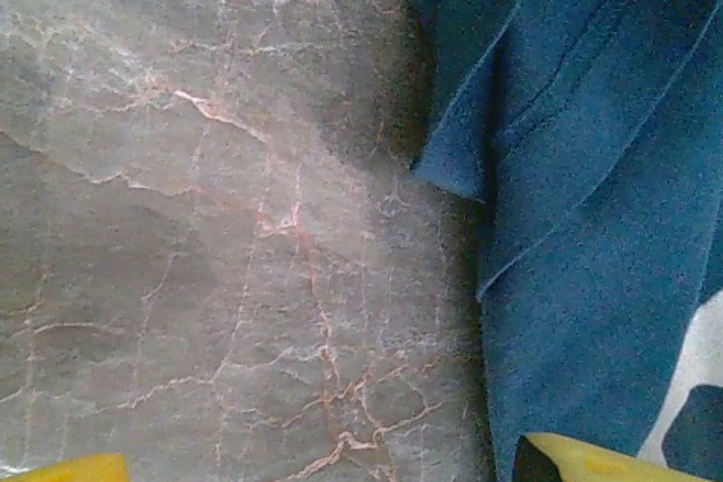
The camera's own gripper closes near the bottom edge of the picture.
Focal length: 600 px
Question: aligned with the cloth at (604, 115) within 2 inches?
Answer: no

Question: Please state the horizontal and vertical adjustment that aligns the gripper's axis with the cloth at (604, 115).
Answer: 2.5 inches to the right, 1.6 inches up

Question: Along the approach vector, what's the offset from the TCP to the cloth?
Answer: 2.5 inches

